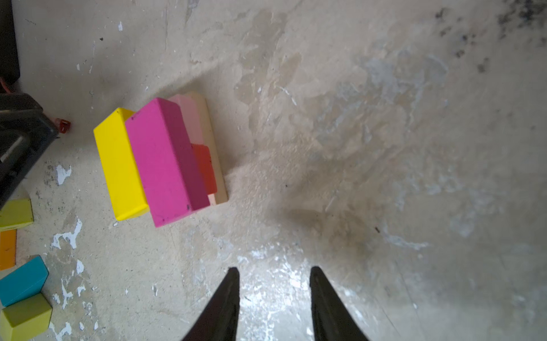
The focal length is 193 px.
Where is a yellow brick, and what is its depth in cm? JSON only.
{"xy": [121, 164], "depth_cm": 11.3}
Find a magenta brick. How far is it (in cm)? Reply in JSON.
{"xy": [159, 164], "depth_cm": 10.2}
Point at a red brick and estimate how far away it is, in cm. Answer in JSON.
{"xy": [203, 168], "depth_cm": 11.8}
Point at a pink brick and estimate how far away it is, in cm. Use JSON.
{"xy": [190, 118], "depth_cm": 12.0}
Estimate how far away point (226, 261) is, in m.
0.141
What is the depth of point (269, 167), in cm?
12.8
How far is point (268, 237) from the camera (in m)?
0.129
